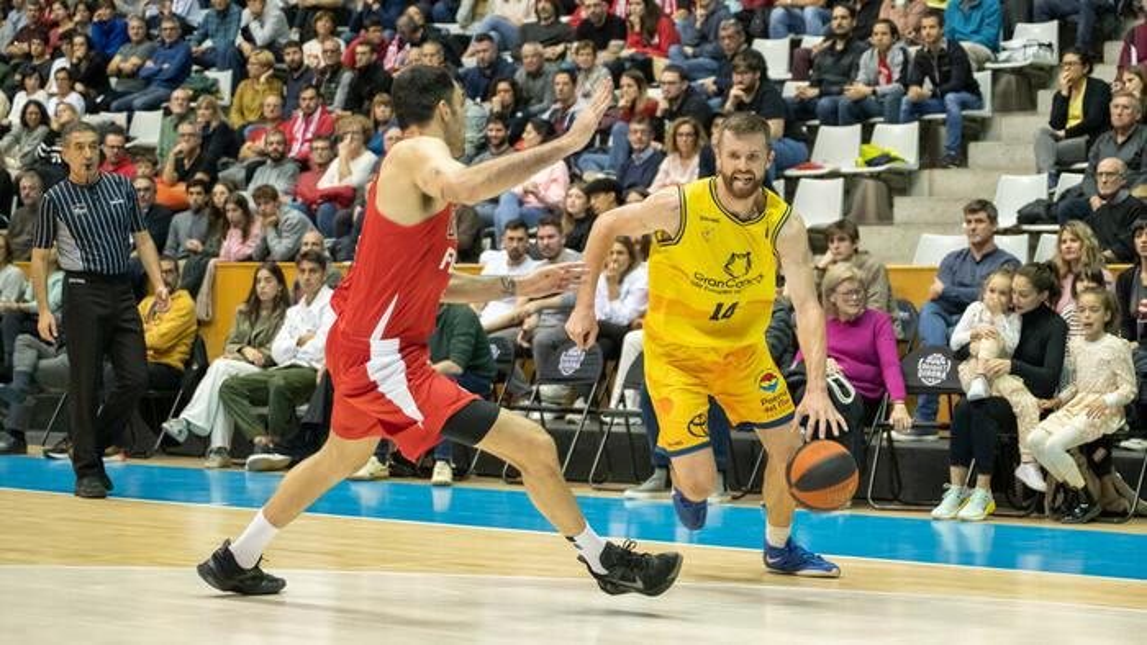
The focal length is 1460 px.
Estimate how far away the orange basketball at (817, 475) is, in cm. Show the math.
Opposite edges: (785, 475), (859, 475)
True span ≈ 26.2 cm
Apparent span = 859 - 785 = 74 px
Depth = focal length · true span / apparent span = 1460 · 26.2 / 74 = 516.9 cm
